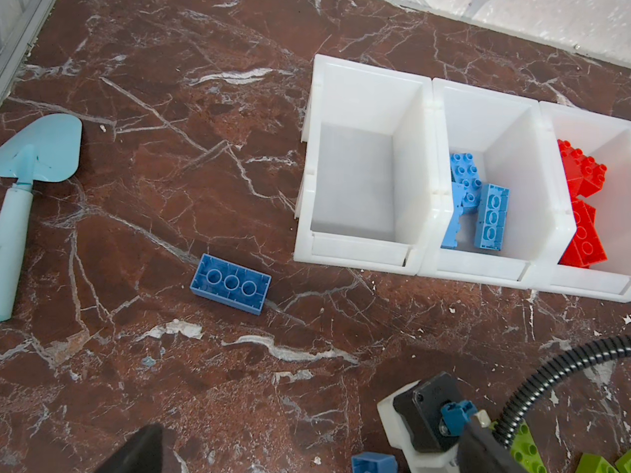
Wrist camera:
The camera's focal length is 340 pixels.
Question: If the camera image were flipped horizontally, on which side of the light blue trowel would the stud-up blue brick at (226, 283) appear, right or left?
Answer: left

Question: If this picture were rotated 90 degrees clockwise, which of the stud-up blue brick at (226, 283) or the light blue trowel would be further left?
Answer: the stud-up blue brick

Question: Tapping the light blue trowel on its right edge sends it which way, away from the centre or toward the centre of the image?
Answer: away from the centre

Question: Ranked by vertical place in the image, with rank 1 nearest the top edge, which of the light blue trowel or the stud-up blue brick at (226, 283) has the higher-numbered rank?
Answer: the stud-up blue brick

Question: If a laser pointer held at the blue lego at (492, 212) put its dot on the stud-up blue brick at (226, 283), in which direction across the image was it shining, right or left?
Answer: left

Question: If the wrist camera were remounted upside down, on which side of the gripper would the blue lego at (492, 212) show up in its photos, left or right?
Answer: left

